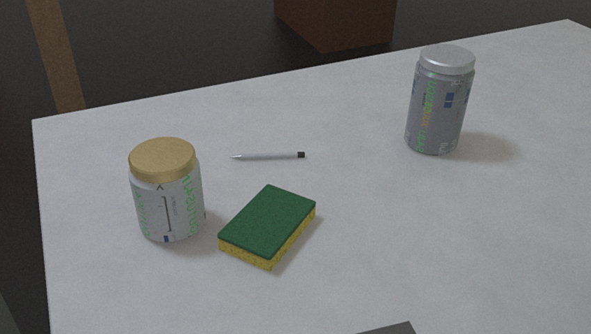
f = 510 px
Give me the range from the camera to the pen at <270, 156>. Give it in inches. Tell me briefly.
Close to 28.1 in.
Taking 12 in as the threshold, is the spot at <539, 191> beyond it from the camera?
Yes
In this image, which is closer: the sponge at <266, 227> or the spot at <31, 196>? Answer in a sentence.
Pretty sure it's the sponge at <266, 227>.
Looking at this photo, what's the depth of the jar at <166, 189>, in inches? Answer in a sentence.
The camera is 21.0 in from the jar at <166, 189>.
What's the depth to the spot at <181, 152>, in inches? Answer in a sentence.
The spot at <181, 152> sits about 21.8 in away.
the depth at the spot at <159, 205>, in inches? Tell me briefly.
21.5 in.
